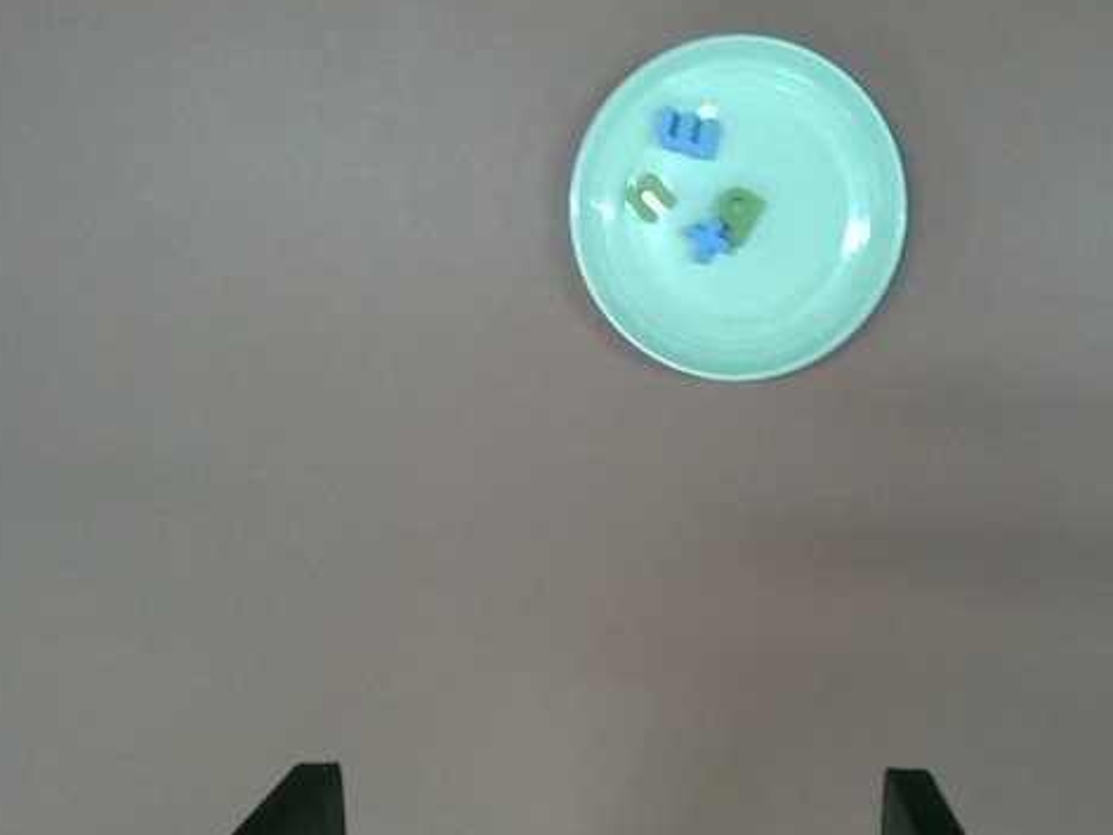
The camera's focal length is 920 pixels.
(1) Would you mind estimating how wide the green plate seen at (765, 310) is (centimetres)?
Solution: 19.9
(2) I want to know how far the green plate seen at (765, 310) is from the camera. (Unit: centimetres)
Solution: 58.0
